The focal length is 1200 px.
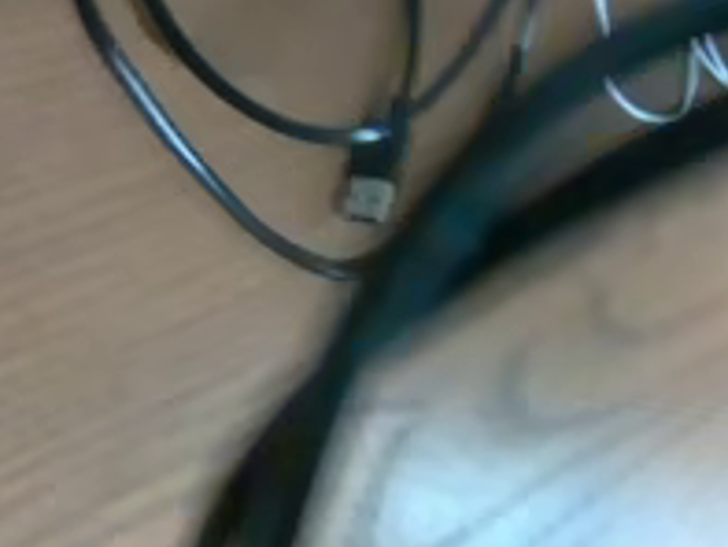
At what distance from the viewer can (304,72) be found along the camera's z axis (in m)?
0.344

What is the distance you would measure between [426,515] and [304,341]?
8.6cm

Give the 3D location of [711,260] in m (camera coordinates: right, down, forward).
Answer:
(0.164, -0.005, 0.583)

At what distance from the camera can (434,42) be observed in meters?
0.398

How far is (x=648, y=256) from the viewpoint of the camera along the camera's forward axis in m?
0.529

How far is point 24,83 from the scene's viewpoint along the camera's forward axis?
267 millimetres

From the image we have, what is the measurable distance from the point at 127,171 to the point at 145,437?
65 mm

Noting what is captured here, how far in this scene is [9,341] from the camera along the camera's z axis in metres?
0.262

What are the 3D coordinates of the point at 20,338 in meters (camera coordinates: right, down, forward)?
(-0.077, 0.015, 0.264)

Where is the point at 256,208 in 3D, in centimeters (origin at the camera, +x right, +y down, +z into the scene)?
(-3.0, -1.7, 32.8)

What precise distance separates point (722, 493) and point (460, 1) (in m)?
0.309

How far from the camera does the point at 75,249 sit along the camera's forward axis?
0.277 m

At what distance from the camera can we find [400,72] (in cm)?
38.3

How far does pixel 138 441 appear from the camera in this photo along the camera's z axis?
0.292m

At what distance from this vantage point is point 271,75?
1.096ft
